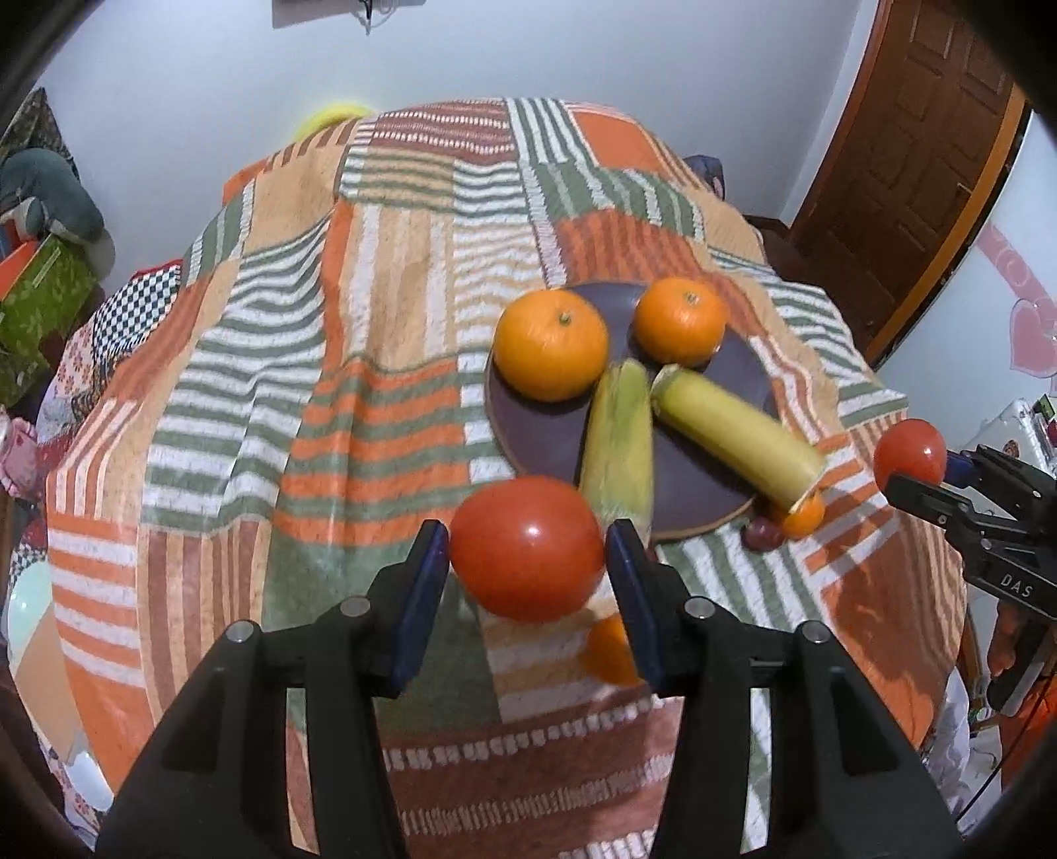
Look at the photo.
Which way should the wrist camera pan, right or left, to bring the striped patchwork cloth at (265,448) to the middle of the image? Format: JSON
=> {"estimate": "left"}
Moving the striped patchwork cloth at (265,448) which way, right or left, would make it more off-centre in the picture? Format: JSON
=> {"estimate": "left"}
